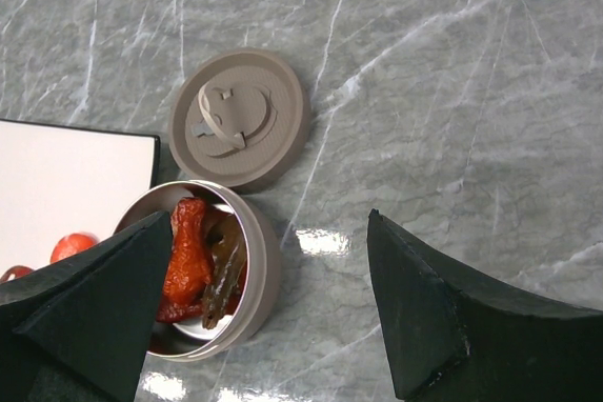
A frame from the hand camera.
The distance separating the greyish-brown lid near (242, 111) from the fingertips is 0.182 meters.
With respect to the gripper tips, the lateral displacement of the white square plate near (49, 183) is 0.205 meters left.
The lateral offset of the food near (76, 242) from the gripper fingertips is 0.164 meters left.
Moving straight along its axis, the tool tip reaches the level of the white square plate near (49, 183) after 0.146 meters.
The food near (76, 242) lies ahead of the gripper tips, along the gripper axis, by 0.088 meters.
